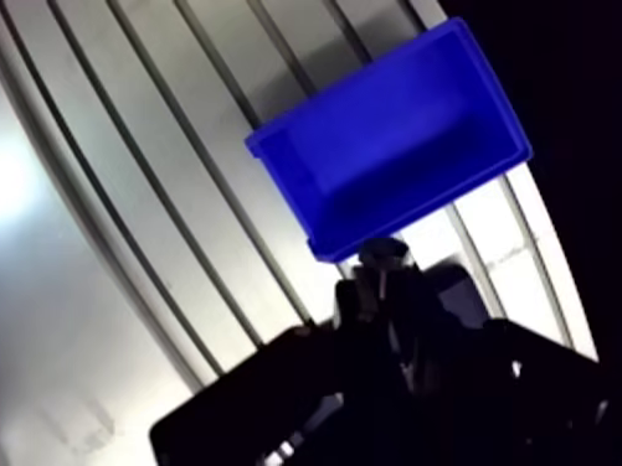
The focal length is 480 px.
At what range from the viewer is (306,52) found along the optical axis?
0.348 meters

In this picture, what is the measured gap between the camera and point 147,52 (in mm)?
360

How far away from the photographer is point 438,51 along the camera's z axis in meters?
0.336

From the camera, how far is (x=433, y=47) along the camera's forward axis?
33.6 centimetres

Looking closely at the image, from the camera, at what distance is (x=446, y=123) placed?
0.352 meters

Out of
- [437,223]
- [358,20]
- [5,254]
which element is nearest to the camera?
[358,20]

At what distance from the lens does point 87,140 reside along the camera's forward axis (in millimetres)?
377

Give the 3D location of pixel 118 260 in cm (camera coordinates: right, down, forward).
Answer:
(-17.3, 2.5, 40.4)

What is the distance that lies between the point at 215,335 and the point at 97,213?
152mm

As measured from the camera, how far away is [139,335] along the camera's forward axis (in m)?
0.409

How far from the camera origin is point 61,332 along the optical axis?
1.367ft

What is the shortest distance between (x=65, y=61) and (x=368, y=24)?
10.28 inches

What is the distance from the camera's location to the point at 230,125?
36.7 centimetres

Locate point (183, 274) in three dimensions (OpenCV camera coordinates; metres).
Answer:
(-0.110, 0.036, 0.401)

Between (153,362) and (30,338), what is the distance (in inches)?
5.64

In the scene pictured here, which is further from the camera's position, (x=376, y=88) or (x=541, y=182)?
(x=541, y=182)

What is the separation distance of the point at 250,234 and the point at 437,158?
163 millimetres

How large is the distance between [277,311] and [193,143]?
0.158 m

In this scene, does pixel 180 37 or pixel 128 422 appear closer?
pixel 180 37

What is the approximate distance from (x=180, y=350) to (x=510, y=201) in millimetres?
321

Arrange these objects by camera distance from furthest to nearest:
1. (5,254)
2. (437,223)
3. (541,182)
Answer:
(541,182) > (5,254) > (437,223)

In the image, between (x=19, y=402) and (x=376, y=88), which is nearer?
(x=376, y=88)

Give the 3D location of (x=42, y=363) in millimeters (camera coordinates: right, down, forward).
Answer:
(-280, 137, 428)
